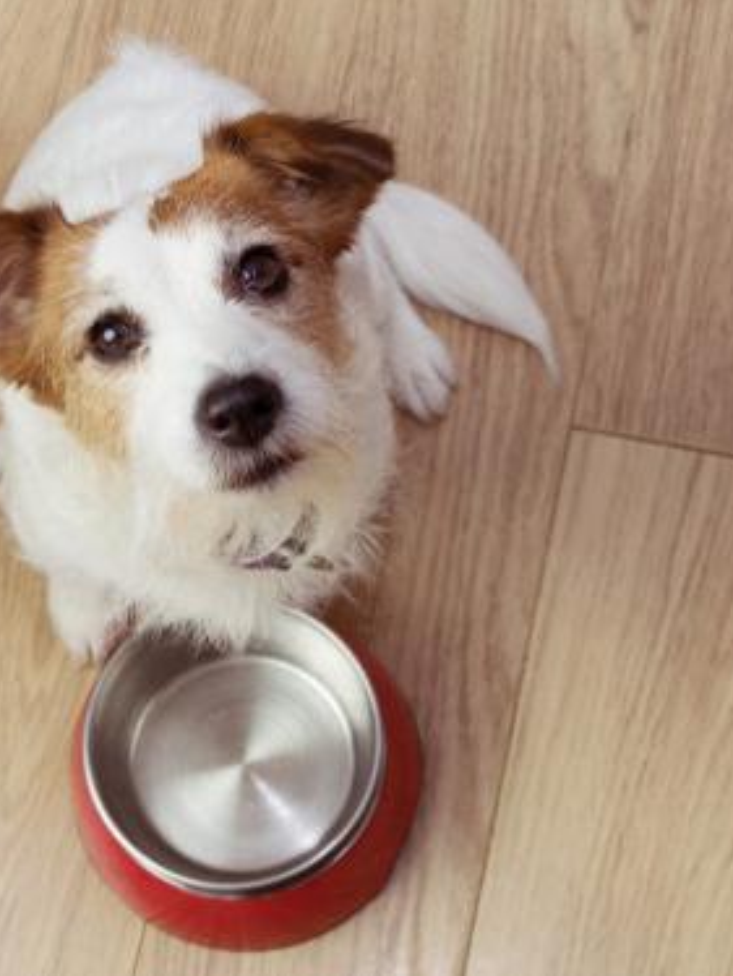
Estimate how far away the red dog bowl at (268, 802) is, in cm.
221.8
